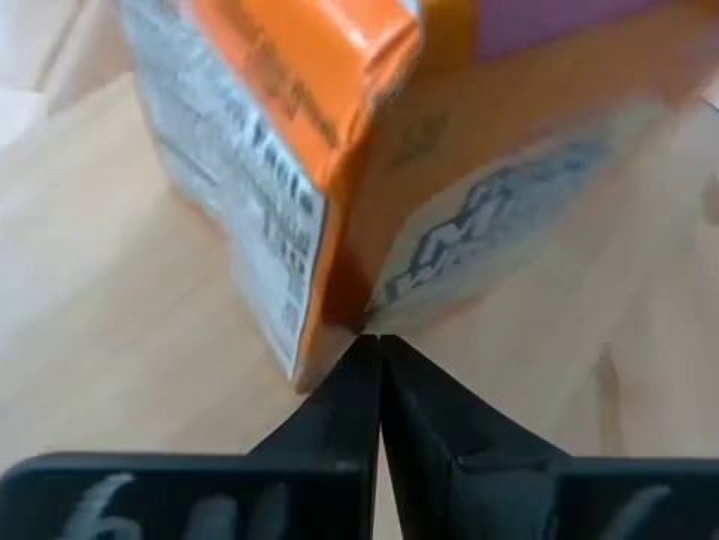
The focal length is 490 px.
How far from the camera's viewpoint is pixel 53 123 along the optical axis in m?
0.168

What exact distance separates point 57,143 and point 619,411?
24.9cm

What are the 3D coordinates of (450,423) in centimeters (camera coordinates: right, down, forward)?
(1.2, 2.1, 6.7)

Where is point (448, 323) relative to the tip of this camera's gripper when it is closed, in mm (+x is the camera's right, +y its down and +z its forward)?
(25, -2, 56)

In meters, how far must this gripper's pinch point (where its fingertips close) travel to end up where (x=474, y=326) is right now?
0.067

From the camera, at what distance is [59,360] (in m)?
0.138

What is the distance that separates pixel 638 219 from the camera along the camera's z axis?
0.198 metres

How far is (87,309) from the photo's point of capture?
14.5 cm

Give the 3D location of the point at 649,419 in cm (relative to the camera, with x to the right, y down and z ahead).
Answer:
(12.7, 6.5, 21.6)

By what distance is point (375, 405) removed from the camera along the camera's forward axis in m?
0.072

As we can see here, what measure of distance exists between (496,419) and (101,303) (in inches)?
5.01

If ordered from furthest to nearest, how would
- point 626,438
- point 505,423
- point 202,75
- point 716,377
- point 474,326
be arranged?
1. point 716,377
2. point 626,438
3. point 474,326
4. point 202,75
5. point 505,423

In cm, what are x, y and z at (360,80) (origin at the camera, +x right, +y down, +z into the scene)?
(0.0, -2.1, 5.4)

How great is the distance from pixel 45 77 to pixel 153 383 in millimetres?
179

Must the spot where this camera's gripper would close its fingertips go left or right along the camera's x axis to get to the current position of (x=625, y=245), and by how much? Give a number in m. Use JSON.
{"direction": "right", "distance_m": 0.098}

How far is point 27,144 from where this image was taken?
163 mm

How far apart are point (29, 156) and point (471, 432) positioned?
17.2 centimetres

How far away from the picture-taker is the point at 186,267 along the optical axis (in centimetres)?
15.7

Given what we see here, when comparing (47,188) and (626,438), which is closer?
(47,188)

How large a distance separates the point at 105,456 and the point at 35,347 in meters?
0.130

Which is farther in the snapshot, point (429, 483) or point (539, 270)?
point (539, 270)

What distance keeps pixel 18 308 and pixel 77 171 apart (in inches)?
1.98

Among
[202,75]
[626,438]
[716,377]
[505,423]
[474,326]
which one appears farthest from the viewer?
[716,377]

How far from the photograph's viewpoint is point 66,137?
16.7cm

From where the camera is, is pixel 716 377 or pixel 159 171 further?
pixel 716 377

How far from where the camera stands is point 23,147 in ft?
0.533

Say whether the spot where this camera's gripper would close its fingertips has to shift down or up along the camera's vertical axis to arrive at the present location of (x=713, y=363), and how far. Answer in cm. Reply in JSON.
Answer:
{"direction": "down", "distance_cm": 2.4}
